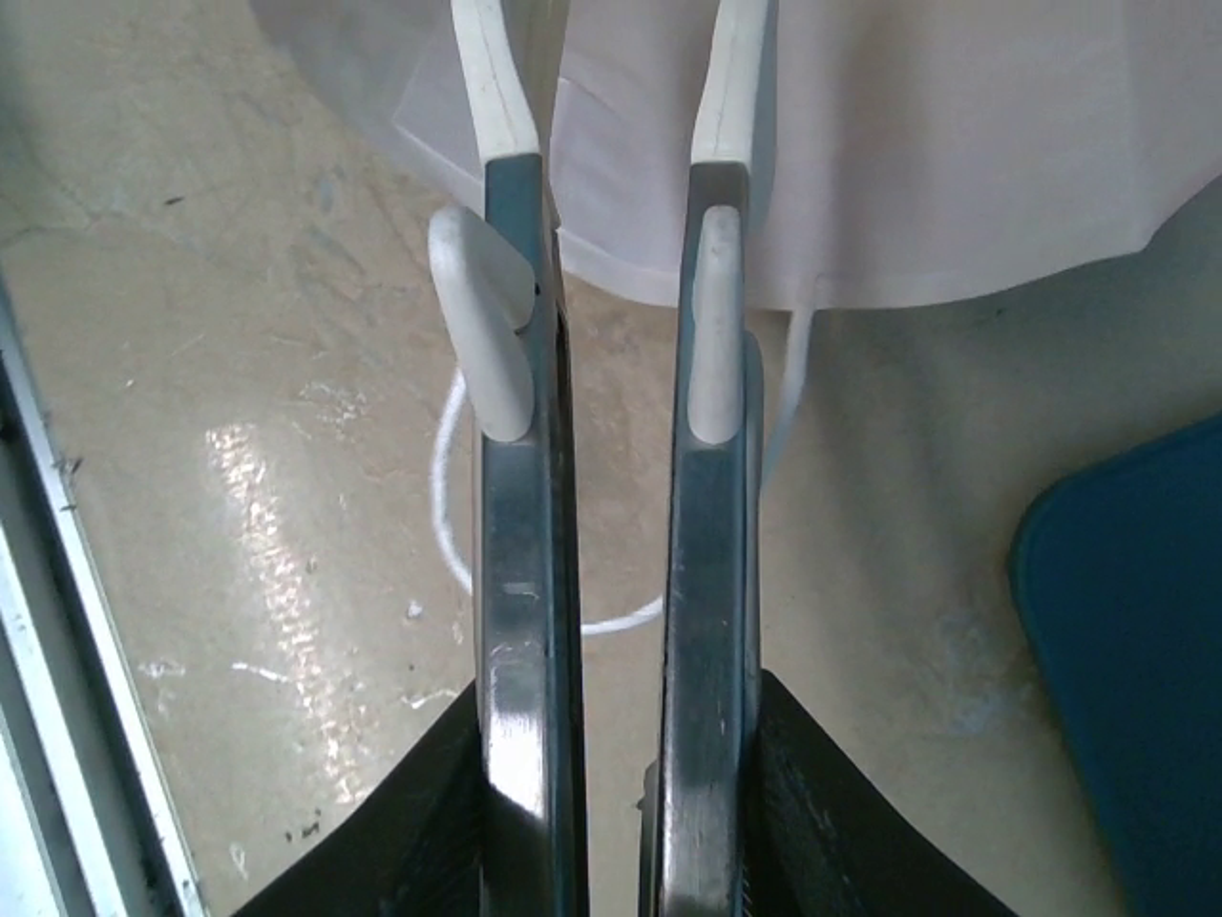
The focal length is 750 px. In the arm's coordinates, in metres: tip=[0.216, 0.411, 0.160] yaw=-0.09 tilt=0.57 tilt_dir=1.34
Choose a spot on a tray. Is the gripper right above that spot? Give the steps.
Tray: pixel (1146, 631)
Going straight down, the gripper lands at: (622, 709)
Gap right in the picture: about 0.187 m
Gap up in the picture: about -0.016 m (as if seen from straight overhead; perspective puts the point's pixel above the landing spot)
Picture right, in the arm's axes = (cos(yaw), sin(yaw)) = (cos(-0.09), sin(-0.09)) = (0.996, -0.090)
Picture up, in the arm's axes = (-sin(yaw), cos(yaw)) = (0.090, 0.996)
Move = gap right * picture right + gap up * picture up = 0.187 * (0.996, -0.090) + (-0.016) * (0.090, 0.996) = (0.185, -0.033) m
Goal = tip + move = (0.216, 0.411) + (0.185, -0.033) = (0.401, 0.378) m
Length of the move = sqrt(0.185^2 + (-0.033)^2) = 0.188 m
Lined up (within 0.02 m)? 0.188 >= 0.02, so no
